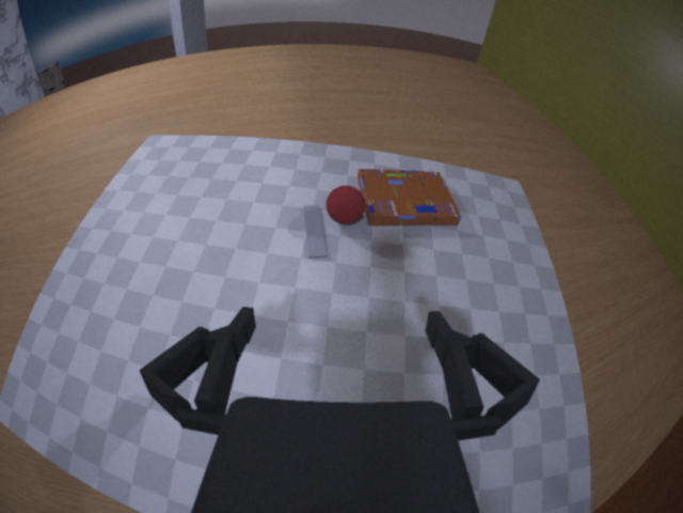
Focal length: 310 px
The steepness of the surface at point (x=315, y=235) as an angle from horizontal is 0°.
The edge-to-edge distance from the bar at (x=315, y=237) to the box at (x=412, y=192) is 5 cm.
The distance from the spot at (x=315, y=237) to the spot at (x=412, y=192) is 12 cm.
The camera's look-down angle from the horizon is 53°.
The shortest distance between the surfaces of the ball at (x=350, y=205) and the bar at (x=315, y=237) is 1 cm.
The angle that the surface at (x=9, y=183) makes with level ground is 0°.
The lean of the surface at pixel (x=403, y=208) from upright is 90°.
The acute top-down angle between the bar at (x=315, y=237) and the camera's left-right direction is 81°.
